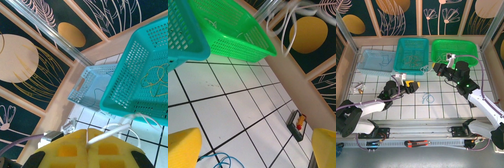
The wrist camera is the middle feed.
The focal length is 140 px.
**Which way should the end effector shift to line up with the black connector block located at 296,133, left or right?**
right

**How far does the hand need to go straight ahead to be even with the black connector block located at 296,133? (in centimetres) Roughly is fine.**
28

